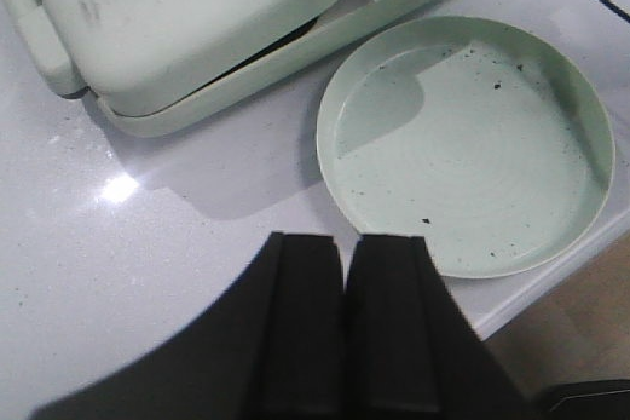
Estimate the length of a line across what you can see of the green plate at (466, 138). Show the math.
Real span ≈ 18.2 cm
Edges: (334, 77), (599, 210)
Apparent span = √((599 - 334)² + (210 - 77)²) = 297 px
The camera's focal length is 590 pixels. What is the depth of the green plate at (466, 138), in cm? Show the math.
Distance = focal length × real span / apparent span = 590 × 18.2 / 297 = 36.2 cm
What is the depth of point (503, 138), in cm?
38.8
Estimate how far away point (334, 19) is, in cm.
36.6
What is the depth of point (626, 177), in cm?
37.8
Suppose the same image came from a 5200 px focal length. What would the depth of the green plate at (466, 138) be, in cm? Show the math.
Distance = focal length × real span / apparent span = 5200 × 18.2 / 297 = 318.7 cm
